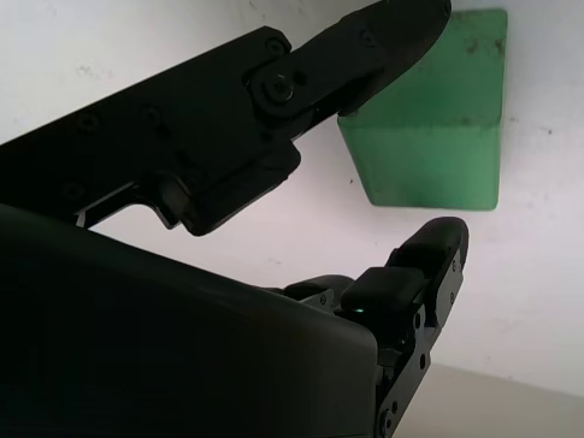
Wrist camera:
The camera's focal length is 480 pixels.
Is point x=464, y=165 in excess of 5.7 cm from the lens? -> Yep
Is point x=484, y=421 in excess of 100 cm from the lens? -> Nope
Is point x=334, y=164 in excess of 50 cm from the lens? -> Nope
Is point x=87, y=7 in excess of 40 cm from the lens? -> Nope
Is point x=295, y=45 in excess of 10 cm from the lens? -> Yep
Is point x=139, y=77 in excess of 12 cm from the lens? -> Yep
